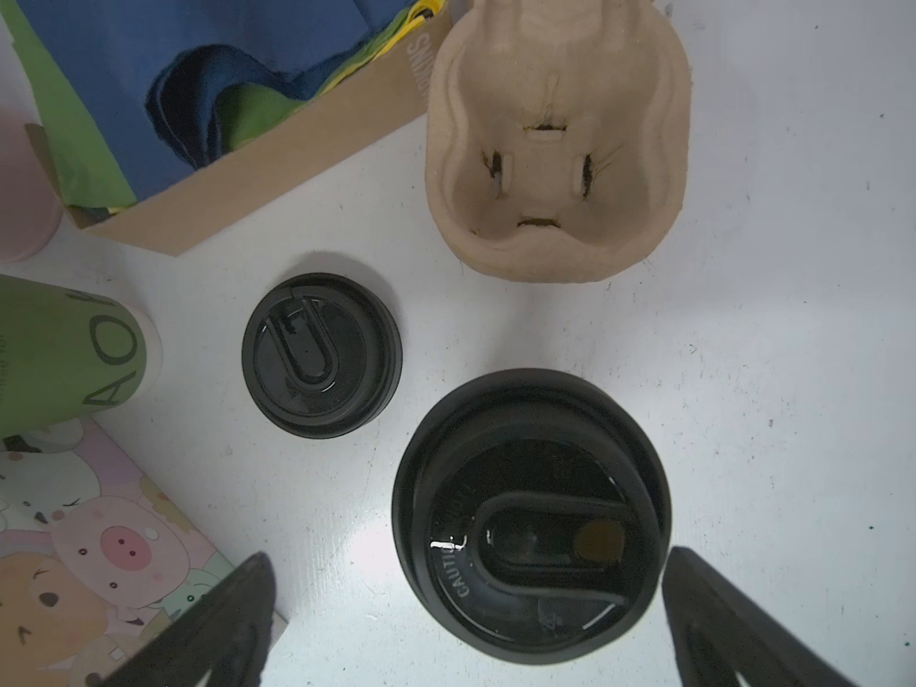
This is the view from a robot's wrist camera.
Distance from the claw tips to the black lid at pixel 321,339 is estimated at 14 cm.
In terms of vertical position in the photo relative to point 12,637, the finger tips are further up.
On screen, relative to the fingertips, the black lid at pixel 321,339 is higher.
